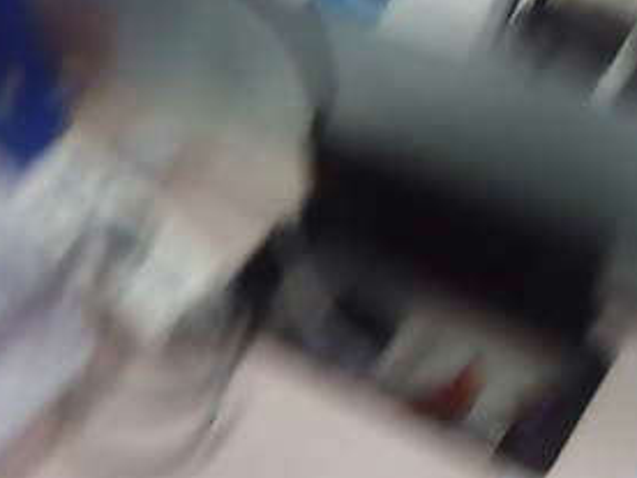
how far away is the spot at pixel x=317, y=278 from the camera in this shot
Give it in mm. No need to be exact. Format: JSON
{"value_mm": 748}
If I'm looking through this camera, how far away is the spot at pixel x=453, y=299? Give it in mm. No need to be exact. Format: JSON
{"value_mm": 716}
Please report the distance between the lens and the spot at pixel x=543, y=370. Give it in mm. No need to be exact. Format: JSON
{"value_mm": 668}
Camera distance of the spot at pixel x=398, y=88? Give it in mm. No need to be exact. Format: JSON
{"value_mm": 702}
